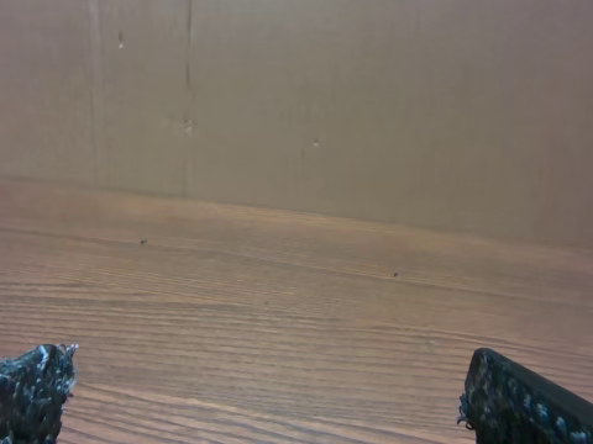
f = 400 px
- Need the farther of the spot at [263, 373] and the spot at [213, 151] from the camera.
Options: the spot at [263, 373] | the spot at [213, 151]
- the spot at [213, 151]
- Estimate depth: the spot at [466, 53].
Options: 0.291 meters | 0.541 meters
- 0.541 meters
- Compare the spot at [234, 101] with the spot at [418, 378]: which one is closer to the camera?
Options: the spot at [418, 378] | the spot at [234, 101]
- the spot at [418, 378]
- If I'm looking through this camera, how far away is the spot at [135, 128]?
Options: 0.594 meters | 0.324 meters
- 0.594 meters
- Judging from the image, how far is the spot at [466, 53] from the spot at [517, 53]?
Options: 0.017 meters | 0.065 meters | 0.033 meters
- 0.065 meters
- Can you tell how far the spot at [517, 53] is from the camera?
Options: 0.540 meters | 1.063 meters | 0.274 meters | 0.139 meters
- 0.540 meters
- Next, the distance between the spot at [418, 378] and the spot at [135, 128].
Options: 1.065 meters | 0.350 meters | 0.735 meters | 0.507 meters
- 0.507 meters
